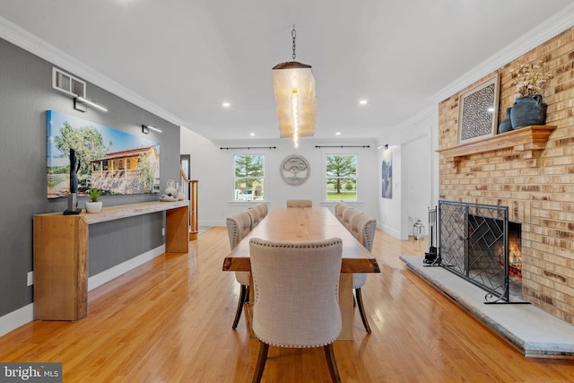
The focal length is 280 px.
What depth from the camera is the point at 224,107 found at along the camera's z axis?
4.49 meters

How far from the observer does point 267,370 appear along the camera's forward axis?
1.81 metres

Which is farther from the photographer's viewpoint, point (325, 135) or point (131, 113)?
point (325, 135)

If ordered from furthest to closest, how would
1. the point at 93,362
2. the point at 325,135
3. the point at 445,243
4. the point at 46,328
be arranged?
the point at 325,135 → the point at 445,243 → the point at 46,328 → the point at 93,362

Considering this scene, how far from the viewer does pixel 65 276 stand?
245cm

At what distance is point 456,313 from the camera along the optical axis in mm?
2617

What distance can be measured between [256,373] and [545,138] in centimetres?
279

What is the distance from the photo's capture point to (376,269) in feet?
5.12

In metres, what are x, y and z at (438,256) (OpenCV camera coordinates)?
(2.02, 0.86, 3.77)

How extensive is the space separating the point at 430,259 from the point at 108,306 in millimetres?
3785

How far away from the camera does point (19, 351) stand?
6.59 feet

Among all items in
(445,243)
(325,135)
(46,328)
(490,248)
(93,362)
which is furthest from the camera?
(325,135)

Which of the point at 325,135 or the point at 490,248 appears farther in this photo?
the point at 325,135

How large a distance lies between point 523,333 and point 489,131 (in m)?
1.91

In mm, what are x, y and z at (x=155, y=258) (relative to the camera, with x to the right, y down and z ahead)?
(-2127, 1089, 4574)

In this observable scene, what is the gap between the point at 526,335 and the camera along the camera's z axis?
78.4 inches

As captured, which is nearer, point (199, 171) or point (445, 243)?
point (445, 243)

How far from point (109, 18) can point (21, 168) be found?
4.83 feet

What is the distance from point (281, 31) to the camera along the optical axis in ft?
7.41

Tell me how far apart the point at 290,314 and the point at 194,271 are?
2.82 m

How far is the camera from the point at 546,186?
7.57 ft

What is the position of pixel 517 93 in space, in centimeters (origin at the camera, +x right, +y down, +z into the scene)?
(211, -89, 258)

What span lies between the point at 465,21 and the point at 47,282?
4008 millimetres
